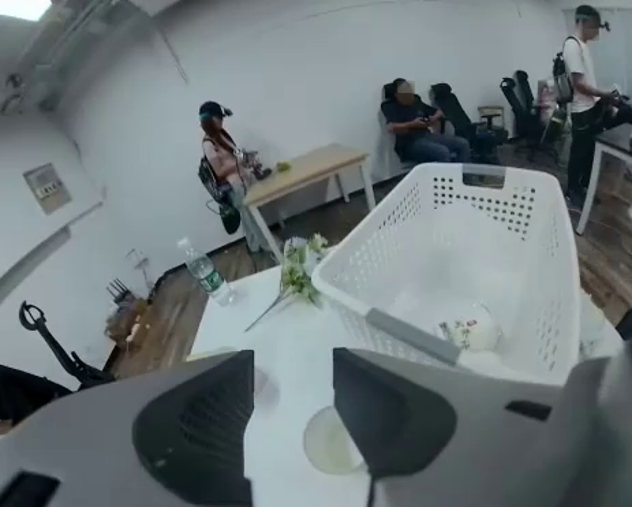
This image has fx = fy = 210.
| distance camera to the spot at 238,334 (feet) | 1.6 |
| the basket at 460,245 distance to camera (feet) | 1.3 |
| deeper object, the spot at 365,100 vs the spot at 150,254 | spot at 150,254 |
